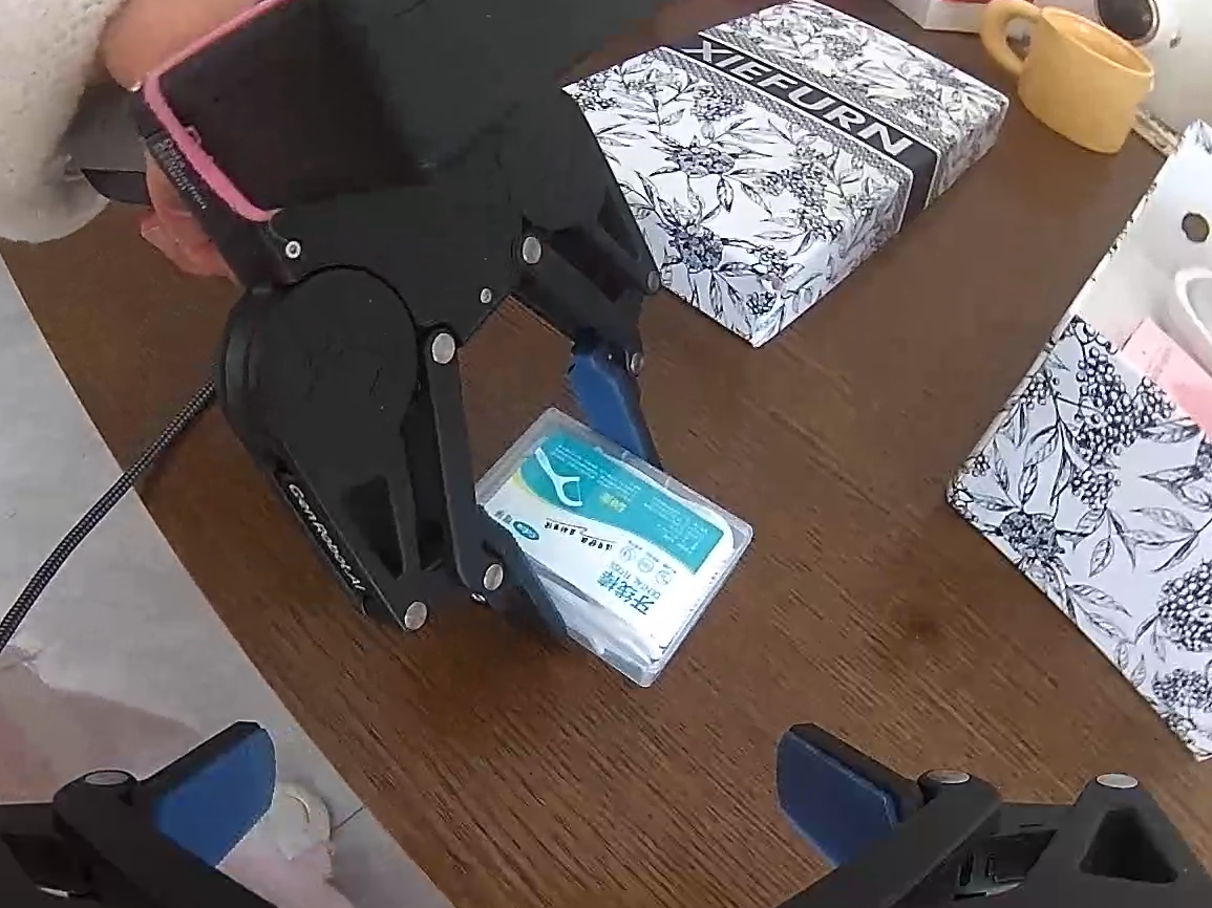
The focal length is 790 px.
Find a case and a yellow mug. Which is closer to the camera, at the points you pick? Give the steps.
Case: pixel (631, 553), depth ≈ 23.8 cm
Yellow mug: pixel (1074, 69), depth ≈ 37.8 cm
Comparison: 23.8 < 37.8
Closer: case
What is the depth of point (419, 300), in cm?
15.3
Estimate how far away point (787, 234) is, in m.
0.30
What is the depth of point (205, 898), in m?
0.06
